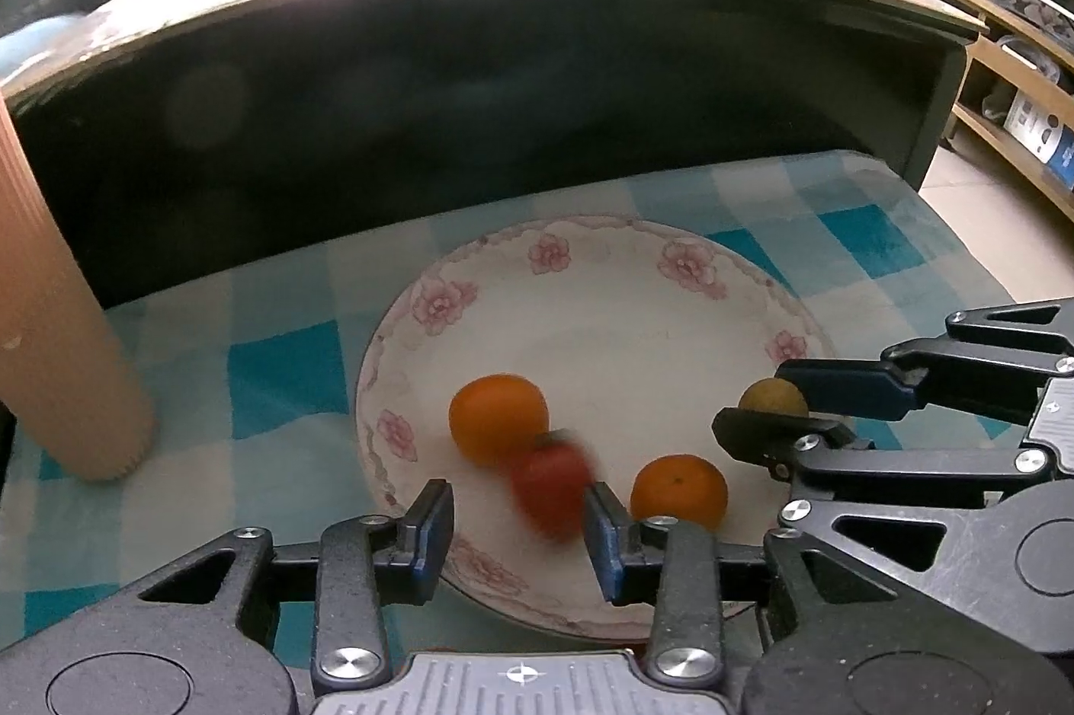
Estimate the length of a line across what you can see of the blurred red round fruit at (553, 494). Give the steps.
Real span ≈ 2.8 cm
Opposite edges: (524, 517), (592, 464)
Span in the image = √((592 − 524)² + (517 − 464)²) = 86 px
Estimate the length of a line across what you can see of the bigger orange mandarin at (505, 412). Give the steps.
Real span ≈ 3.5 cm
Opposite edges: (458, 450), (538, 387)
Span in the image = √((538 − 458)² + (450 − 387)²) = 102 px
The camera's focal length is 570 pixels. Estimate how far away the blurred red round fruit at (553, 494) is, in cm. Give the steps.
Distance from the camera = focal length × real span ÷ span in the image = 570 × 2.8 ÷ 86 = 18.6 cm
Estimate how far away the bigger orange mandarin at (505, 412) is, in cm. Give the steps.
Distance from the camera = focal length × real span ÷ span in the image = 570 × 3.5 ÷ 102 = 19.6 cm
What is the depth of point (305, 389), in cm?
23.4
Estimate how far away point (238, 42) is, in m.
0.18
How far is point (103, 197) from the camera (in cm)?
21.5
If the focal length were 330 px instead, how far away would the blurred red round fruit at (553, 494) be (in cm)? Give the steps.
Distance from the camera = focal length × real span ÷ span in the image = 330 × 2.8 ÷ 86 = 10.7 cm
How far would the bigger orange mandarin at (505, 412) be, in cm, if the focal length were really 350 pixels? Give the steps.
Distance from the camera = focal length × real span ÷ span in the image = 350 × 3.5 ÷ 102 = 12.0 cm
